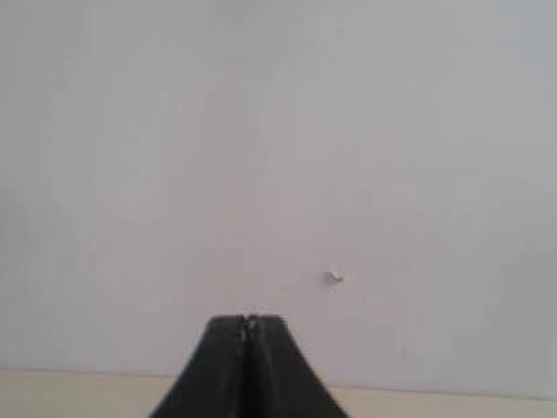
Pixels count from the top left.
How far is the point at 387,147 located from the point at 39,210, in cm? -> roughly 36.8 cm
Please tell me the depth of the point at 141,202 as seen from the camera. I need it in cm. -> It's about 67.6 cm away.
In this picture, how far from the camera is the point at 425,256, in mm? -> Approximately 712 mm.
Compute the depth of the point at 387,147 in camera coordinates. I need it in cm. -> Depth: 67.4 cm.
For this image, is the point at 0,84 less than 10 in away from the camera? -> No.
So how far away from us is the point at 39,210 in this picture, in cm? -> 67.2 cm, roughly.
